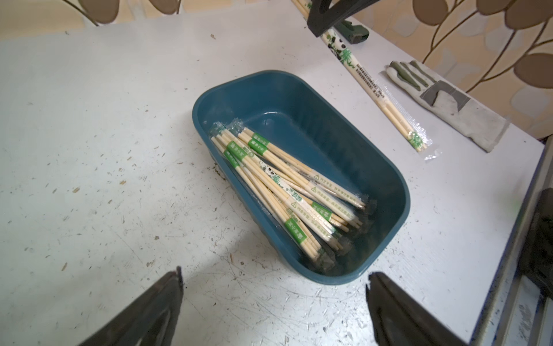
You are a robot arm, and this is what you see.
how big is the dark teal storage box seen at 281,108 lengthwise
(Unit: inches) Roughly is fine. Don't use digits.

ten inches

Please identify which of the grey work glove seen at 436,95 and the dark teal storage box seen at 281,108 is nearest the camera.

the dark teal storage box

